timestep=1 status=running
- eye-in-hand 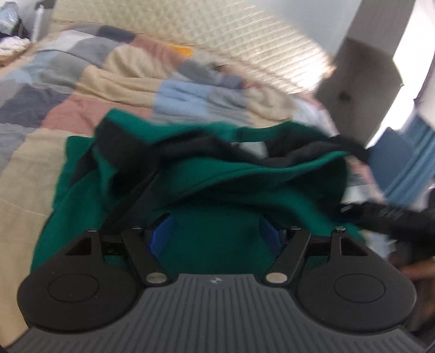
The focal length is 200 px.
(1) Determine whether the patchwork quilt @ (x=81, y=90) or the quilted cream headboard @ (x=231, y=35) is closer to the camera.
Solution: The patchwork quilt.
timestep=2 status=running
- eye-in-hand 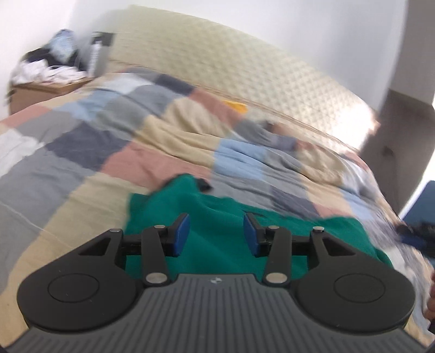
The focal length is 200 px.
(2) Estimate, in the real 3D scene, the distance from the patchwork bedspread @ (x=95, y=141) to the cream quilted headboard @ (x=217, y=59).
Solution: Around 0.805 meters.
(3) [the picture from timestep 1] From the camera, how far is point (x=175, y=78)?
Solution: Around 0.663 meters.
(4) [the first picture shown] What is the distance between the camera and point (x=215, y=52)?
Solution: Around 1.005 meters.
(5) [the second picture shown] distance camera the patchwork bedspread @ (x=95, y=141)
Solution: Around 0.461 meters.
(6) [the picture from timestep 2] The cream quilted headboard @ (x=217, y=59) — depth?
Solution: Around 0.989 meters.
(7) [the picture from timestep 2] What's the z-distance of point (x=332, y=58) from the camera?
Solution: Around 1.105 meters.
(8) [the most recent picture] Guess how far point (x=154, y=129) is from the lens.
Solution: Around 0.588 meters.
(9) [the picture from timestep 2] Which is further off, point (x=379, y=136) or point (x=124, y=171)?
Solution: Point (x=379, y=136).
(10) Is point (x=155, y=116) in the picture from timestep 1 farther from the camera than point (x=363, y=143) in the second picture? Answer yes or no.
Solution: No.
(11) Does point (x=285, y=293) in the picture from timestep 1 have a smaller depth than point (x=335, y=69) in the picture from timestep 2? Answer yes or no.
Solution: Yes.
